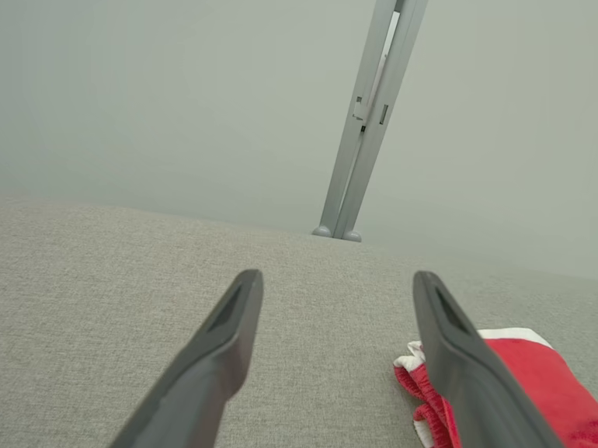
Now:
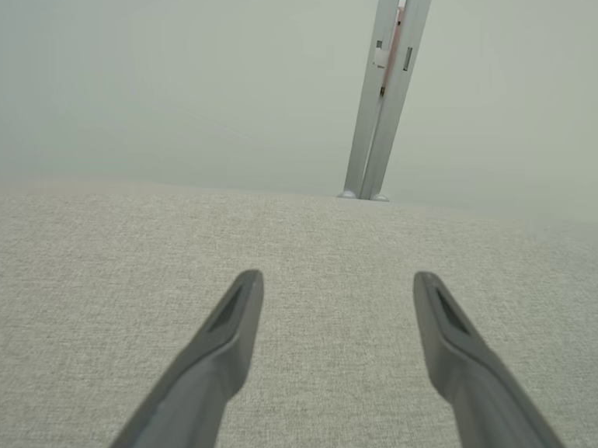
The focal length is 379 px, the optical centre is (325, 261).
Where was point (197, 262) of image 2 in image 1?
[180, 288]
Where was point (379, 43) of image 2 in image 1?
[359, 99]
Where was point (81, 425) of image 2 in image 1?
[74, 423]
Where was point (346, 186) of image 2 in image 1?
[322, 222]
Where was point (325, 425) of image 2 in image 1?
[280, 433]
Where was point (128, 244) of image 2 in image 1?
[119, 268]
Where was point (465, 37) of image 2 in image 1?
[435, 100]
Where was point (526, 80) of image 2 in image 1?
[488, 140]
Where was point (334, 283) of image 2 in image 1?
[299, 314]
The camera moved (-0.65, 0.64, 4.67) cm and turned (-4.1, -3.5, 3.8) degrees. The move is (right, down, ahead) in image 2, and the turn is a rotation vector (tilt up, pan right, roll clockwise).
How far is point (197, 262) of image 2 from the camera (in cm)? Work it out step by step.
In image 1: (180, 288)
Lens distortion: small
With the camera's turn undone = (180, 288) rotated by (4.1, 3.5, -3.8) degrees = (208, 269)
Parallax in x = 208 − 197 = 11 px
Pixels from centre = 208 − 325 = -117 px
Depth = (focal length × move right − pixels from centre × move ahead) ÷ parallax = (379 × (-0.65) − (-117) × 4.67) ÷ 11 = (-246.35 − (-546.39)) ÷ 11 = 300.04 ÷ 11 = 27.3 cm
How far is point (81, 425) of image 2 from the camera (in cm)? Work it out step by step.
In image 1: (74, 423)
Lens distortion: too large to triangulate
Estimated depth ≈ 17.5 cm
